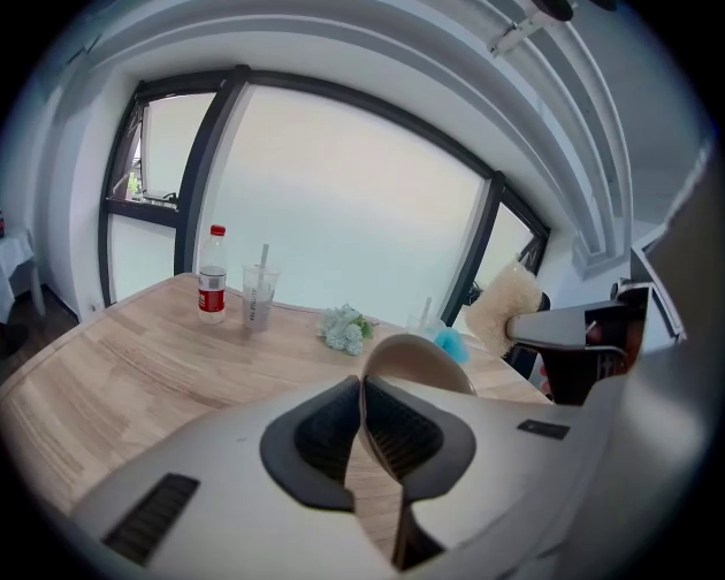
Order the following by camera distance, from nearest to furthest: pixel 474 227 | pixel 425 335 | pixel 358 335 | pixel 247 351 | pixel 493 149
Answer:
1. pixel 247 351
2. pixel 425 335
3. pixel 358 335
4. pixel 493 149
5. pixel 474 227

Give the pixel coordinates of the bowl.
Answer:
(420, 360)

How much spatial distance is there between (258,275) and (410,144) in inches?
39.69

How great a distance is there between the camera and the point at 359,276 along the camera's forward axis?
0.961m

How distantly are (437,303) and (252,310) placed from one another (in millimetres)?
1120

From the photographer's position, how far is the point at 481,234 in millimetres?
952

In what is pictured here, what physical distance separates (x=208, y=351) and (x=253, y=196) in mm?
767

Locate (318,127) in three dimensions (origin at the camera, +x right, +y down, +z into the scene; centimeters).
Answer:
(-21.5, -80.8, 64.7)

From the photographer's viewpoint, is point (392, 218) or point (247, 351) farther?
point (392, 218)

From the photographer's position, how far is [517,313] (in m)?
0.135

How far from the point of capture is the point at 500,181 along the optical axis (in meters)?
0.852

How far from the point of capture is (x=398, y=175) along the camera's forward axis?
2.679 feet

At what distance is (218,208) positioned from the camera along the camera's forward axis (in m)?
0.671

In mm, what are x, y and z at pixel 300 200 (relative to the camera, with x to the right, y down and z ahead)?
(-300, -437, 761)

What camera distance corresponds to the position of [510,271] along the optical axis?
0.469ft

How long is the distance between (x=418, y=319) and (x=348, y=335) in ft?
0.550

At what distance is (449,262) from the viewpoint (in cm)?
107.0

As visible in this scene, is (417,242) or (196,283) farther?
(417,242)
